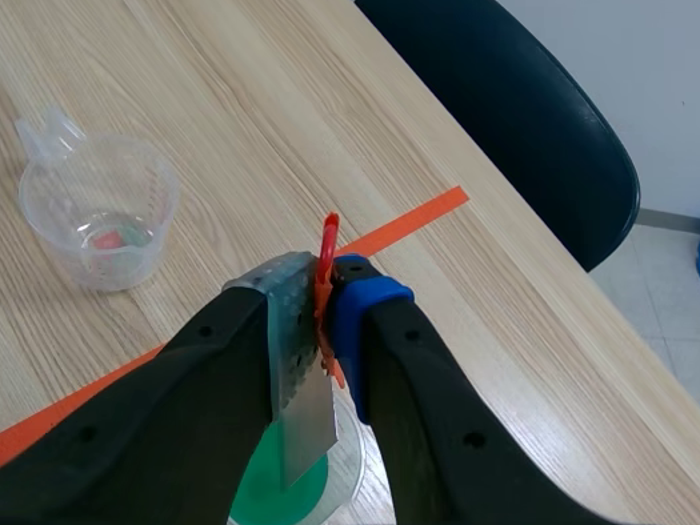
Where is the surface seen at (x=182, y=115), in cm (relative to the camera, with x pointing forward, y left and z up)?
(49.1, 15.6, 13.7)

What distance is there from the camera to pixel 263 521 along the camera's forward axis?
34.3cm

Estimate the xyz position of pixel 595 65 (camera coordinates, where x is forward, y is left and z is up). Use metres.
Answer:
(1.085, -0.526, 0.422)

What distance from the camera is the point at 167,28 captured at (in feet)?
1.75

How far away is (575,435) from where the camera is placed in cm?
46.0

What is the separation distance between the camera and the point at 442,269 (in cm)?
49.8

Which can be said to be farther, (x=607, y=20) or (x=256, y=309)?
(x=607, y=20)

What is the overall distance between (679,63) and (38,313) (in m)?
1.26

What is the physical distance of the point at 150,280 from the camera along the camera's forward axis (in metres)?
0.41

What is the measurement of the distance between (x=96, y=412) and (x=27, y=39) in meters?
0.53

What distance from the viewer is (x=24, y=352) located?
1.195 ft

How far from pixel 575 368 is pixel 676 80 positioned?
964mm

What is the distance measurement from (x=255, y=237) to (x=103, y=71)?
21.5 cm

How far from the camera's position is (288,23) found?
1.929 ft

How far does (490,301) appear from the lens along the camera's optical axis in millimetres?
499

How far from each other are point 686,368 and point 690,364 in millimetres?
24

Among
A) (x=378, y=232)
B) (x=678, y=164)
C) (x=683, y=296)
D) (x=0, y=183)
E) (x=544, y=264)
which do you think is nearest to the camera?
(x=0, y=183)

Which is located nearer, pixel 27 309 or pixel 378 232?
pixel 27 309

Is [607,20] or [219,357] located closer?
[219,357]

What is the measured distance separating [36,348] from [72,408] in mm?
50

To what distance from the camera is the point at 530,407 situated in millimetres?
459

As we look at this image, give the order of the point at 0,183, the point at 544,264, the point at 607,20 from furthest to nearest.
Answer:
the point at 607,20, the point at 544,264, the point at 0,183

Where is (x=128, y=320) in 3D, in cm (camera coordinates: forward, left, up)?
(39.4, 16.4, -4.3)
